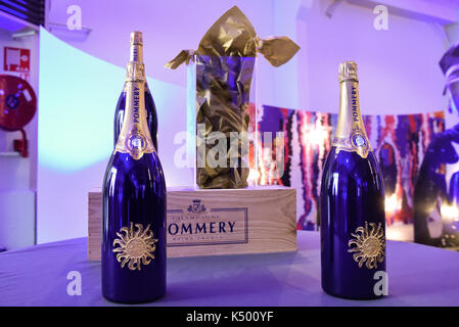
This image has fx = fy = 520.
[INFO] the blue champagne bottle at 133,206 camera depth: 1.0 meters
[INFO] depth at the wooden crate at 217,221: 1.4 meters
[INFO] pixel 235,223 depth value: 1.4 meters
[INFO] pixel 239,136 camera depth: 1.5 meters
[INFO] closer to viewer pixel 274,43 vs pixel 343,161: pixel 343,161
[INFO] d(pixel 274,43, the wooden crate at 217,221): 0.5 meters
